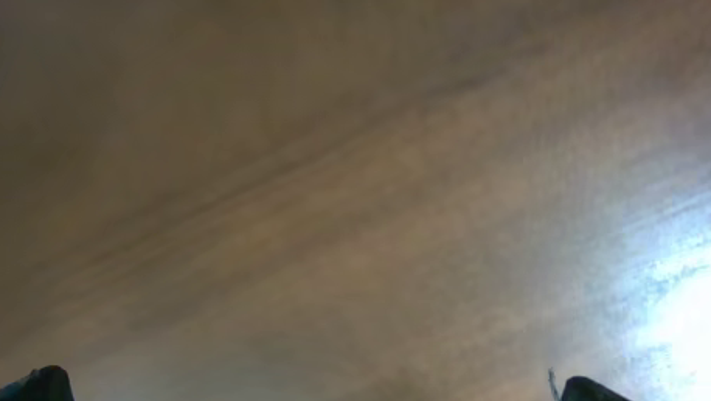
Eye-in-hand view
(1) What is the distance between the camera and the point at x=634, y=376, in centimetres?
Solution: 40.3
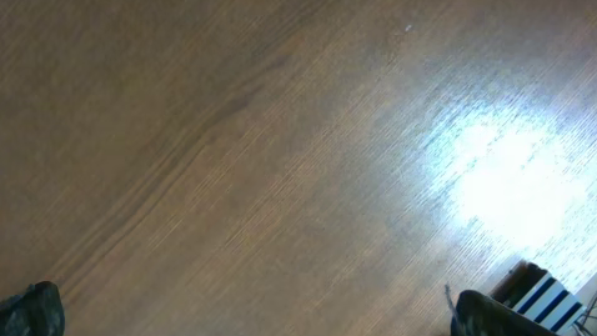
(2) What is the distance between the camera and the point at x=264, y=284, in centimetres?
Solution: 39.1
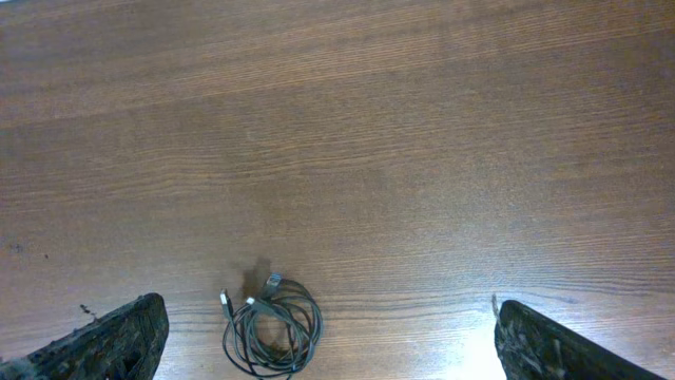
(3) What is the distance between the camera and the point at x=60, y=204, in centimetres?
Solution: 40.9
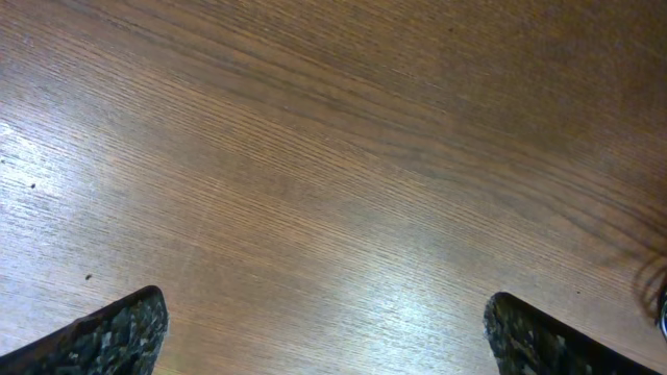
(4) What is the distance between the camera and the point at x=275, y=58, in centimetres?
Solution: 17.5
